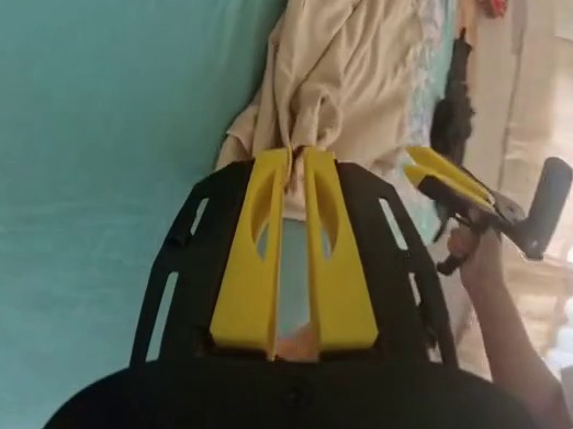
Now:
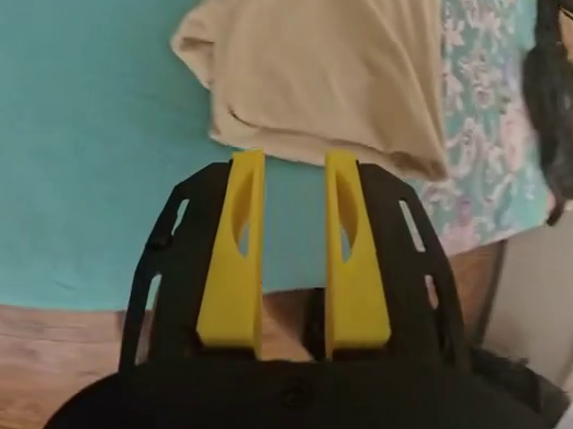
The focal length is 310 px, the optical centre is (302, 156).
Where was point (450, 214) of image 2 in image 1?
hidden
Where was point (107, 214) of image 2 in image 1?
[118, 338]
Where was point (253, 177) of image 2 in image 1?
moved
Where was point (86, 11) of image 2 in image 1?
[81, 103]
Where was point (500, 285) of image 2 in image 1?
hidden
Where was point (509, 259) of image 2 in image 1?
hidden
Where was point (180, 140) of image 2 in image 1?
hidden
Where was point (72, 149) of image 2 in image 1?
[77, 284]
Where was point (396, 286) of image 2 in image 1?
on the gripper
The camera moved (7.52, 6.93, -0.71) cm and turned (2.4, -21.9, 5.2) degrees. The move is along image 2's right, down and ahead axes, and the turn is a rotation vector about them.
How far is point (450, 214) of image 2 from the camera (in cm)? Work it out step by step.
Match in image 1: hidden, so can't triangulate
Estimated depth ≈ 33.6 cm
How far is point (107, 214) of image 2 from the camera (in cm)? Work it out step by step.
Match in image 1: (118, 338)
Lens distortion: too large to triangulate
Estimated depth ≈ 14.8 cm
